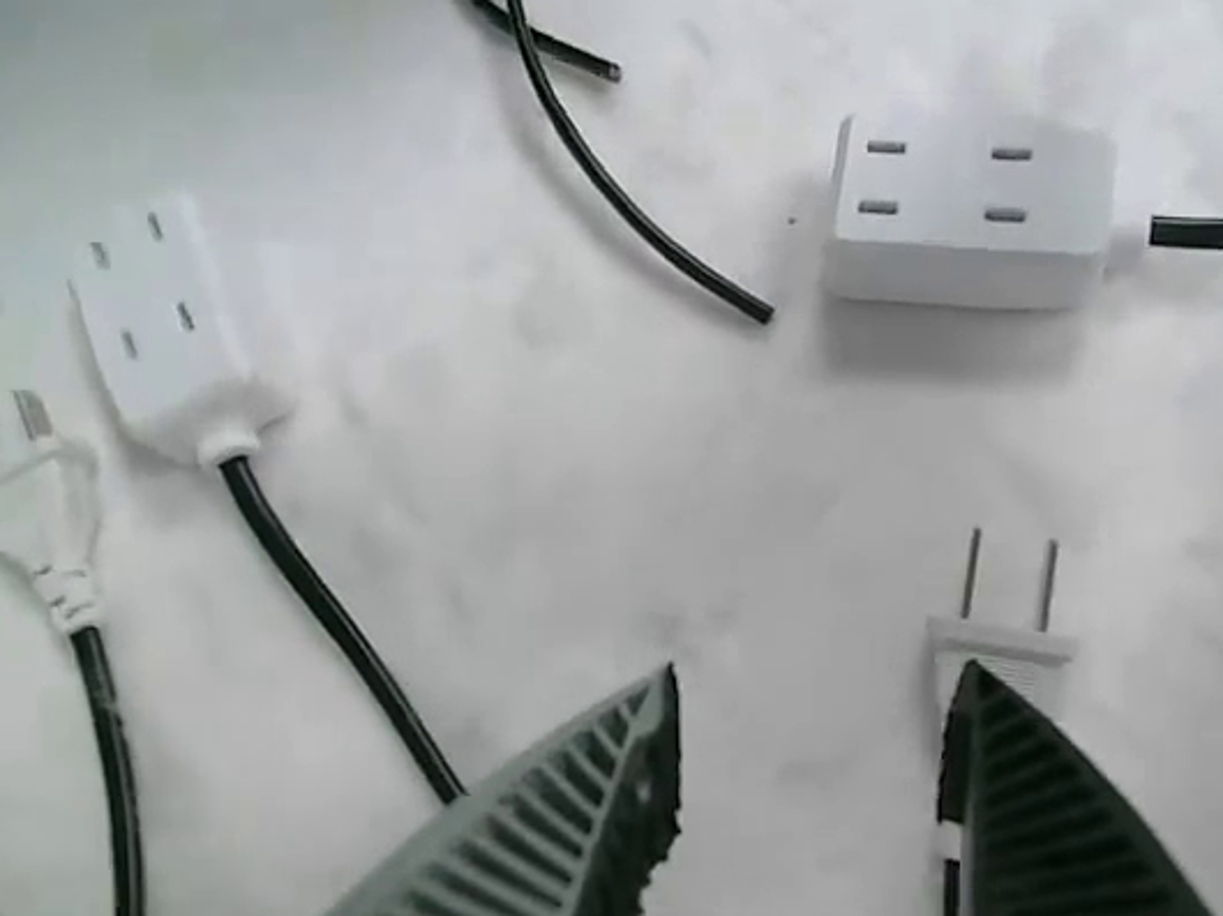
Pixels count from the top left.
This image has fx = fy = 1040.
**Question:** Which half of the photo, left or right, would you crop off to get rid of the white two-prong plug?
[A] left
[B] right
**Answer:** B

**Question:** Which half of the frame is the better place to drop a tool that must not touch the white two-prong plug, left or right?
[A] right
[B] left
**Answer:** B

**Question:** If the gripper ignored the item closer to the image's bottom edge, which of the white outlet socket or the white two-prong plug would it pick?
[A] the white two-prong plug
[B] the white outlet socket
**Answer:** B

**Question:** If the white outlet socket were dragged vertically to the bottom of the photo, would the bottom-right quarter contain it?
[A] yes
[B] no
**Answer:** A

